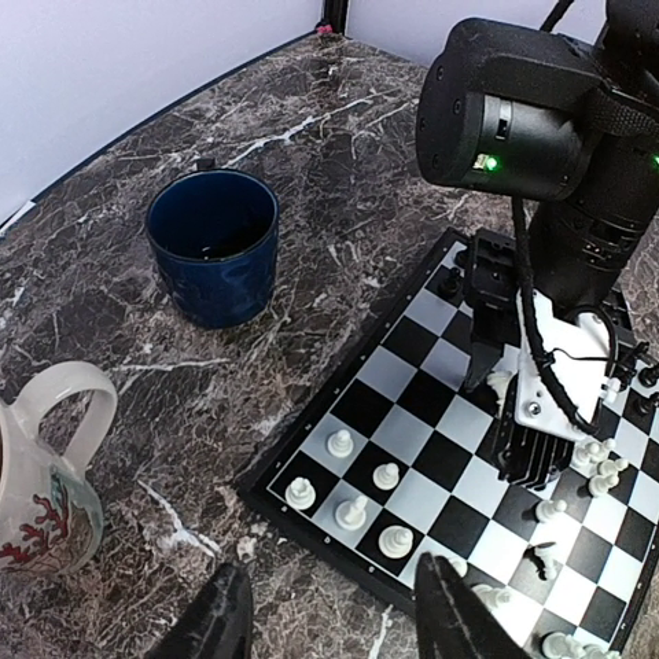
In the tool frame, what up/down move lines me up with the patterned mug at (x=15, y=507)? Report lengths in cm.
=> The up/down offset of the patterned mug at (x=15, y=507) from the tool axis, in gripper coordinates, is 4 centimetres down.
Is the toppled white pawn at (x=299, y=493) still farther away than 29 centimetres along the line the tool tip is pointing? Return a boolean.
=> false
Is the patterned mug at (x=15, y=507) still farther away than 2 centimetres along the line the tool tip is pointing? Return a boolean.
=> true
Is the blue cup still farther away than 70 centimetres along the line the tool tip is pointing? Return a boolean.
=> false
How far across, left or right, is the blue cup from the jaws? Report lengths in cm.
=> About 9 centimetres to the left, I think.
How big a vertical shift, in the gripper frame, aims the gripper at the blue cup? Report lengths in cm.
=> Moving 2 centimetres up aligns it.
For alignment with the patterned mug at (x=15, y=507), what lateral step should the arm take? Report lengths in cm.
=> Close to 13 centimetres to the left.
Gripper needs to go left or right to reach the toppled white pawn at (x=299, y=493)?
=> It's left for the toppled white pawn at (x=299, y=493).
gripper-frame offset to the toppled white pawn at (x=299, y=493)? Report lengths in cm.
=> Go 2 centimetres to the left, 11 centimetres down and 14 centimetres forward.
